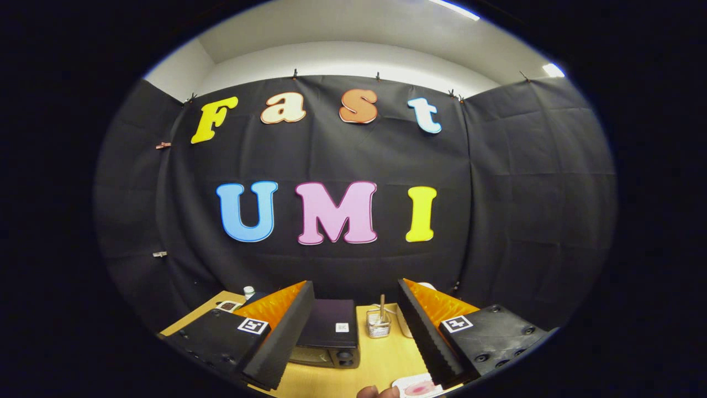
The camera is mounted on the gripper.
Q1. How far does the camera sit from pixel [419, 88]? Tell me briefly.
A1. Measured from the camera, pixel [419, 88] is 94.5 cm away.

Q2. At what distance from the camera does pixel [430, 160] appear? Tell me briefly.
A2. Pixel [430, 160] sits 90.8 cm from the camera.

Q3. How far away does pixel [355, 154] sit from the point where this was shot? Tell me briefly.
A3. Pixel [355, 154] sits 84.0 cm from the camera.

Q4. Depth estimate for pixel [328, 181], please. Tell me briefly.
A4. From where the picture was taken, pixel [328, 181] is about 81.8 cm away.

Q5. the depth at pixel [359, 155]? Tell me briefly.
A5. Looking through the camera, pixel [359, 155] is about 84.3 cm away.

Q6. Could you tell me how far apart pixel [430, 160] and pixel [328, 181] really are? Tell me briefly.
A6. The direct distance between pixel [430, 160] and pixel [328, 181] works out to 56.0 cm.

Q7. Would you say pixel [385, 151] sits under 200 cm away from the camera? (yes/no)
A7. Yes.

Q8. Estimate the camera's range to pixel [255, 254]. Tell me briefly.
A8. Pixel [255, 254] lies at roughly 76.7 cm from the camera.

